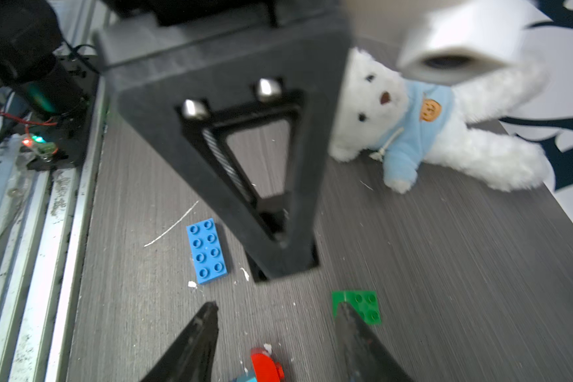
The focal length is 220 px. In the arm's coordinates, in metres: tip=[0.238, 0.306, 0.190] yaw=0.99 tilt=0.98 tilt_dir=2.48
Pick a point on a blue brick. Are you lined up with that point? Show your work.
Blue brick: pixel (210, 265)
Spot straight below the gripper: (262, 317)
Error right in the image: about -0.062 m
Error up in the image: about 0.047 m
Image right, in the arm's axes = (cos(yaw), sin(yaw)) = (cos(0.99), sin(0.99)) = (0.549, 0.836)
Image up, in the arm's axes = (-sin(yaw), cos(yaw)) = (-0.836, 0.549)
Move = error right * image right + error up * image up = -0.062 * (0.549, 0.836) + 0.047 * (-0.836, 0.549) = (-0.073, -0.026) m
Goal = tip + move = (0.238, 0.306) + (-0.073, -0.026) = (0.165, 0.280) m
Distance to move = sqrt((-0.073)^2 + (-0.026)^2) = 0.077 m
Lined up (within 0.02 m)? 0.077 >= 0.02, so no
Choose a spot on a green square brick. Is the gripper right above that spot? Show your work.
Green square brick: pixel (363, 300)
Spot straight below the gripper: (262, 317)
Error right in the image: about 0.112 m
Error up in the image: about 0.016 m
Image right, in the arm's axes = (cos(yaw), sin(yaw)) = (cos(0.99), sin(0.99)) = (0.549, 0.836)
Image up, in the arm's axes = (-sin(yaw), cos(yaw)) = (-0.836, 0.549)
Move = error right * image right + error up * image up = 0.112 * (0.549, 0.836) + 0.016 * (-0.836, 0.549) = (0.048, 0.102) m
Goal = tip + move = (0.238, 0.306) + (0.048, 0.102) = (0.286, 0.408) m
Distance to move = sqrt(0.048^2 + 0.102^2) = 0.113 m
Lined up (within 0.02 m)? 0.113 >= 0.02, so no
